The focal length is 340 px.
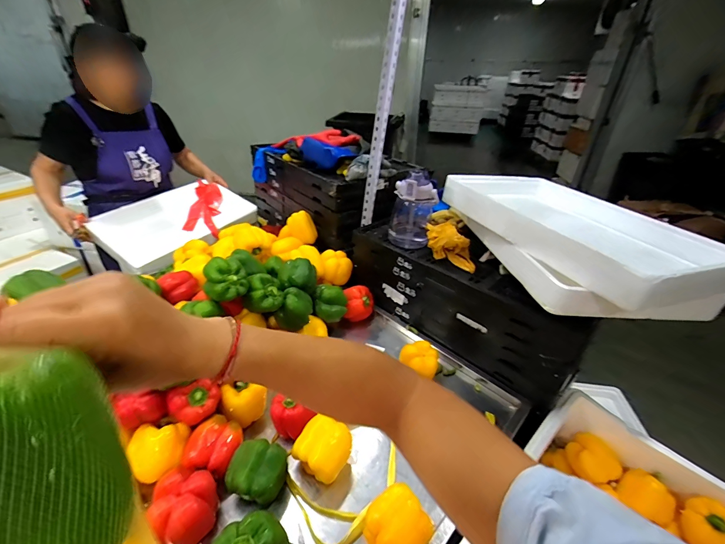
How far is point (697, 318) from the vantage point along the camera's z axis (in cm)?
66.9

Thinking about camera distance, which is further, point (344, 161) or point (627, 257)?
point (344, 161)

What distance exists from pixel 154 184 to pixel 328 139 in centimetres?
83.2

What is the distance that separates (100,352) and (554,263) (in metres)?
0.673

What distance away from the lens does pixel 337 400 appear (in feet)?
0.939

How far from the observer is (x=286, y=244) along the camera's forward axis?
1026 mm

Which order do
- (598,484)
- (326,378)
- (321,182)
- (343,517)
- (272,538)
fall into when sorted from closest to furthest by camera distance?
(326,378) → (272,538) → (343,517) → (598,484) → (321,182)

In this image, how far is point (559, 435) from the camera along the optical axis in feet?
2.665

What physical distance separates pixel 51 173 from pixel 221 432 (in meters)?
1.295

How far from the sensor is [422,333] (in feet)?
2.972

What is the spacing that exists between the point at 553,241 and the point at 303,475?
628 millimetres

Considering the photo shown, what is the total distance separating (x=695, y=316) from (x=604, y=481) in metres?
0.386

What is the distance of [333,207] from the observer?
0.966 m

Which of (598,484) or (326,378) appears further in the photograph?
(598,484)

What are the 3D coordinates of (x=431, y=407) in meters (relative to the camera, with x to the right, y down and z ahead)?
(0.059, 0.116, 0.286)

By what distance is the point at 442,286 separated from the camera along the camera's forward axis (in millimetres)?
799

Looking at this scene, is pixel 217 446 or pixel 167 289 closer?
pixel 217 446

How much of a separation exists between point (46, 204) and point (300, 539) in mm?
1438

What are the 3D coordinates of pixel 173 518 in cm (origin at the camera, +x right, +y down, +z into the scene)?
(-26.9, 35.1, 47.7)

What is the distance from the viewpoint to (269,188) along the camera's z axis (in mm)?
1299

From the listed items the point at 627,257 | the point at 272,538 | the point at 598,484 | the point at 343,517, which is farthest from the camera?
the point at 627,257

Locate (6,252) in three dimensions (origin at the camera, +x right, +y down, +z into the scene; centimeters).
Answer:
(-217.9, -12.1, 205.3)

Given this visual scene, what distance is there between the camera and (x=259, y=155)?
124.6cm
